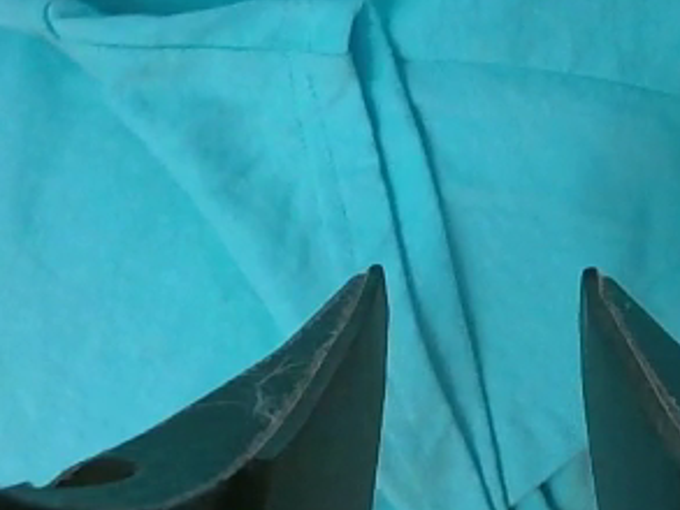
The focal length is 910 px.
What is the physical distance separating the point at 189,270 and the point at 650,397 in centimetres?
19.1

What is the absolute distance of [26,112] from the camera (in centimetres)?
26.3

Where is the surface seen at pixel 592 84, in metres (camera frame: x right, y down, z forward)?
(0.061, -0.041, 0.213)

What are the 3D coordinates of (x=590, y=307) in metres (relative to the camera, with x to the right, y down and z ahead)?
(0.036, 0.008, 0.130)

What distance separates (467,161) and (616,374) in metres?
0.129

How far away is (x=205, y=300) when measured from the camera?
0.881ft

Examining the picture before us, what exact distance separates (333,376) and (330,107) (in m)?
0.134

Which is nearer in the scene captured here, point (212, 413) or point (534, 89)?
point (212, 413)

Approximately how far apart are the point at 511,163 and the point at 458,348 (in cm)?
5.5

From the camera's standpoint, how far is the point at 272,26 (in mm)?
220

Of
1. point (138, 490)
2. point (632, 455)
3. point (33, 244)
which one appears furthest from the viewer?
point (33, 244)

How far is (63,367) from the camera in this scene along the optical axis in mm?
288

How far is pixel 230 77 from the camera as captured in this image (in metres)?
0.232

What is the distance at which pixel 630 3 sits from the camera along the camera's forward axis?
20.2 cm

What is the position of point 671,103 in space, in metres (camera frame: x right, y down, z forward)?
(0.080, -0.036, 0.207)

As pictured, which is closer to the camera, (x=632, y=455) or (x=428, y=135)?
(x=632, y=455)

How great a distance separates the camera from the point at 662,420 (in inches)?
3.31

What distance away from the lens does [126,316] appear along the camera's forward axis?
27.7 cm

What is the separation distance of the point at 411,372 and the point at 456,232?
0.133 ft

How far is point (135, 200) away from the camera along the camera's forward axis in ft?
0.866

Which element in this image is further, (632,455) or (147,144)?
(147,144)

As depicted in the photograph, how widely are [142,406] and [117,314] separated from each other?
0.098 feet

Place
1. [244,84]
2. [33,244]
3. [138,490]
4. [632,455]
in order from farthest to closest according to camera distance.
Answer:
[33,244]
[244,84]
[632,455]
[138,490]
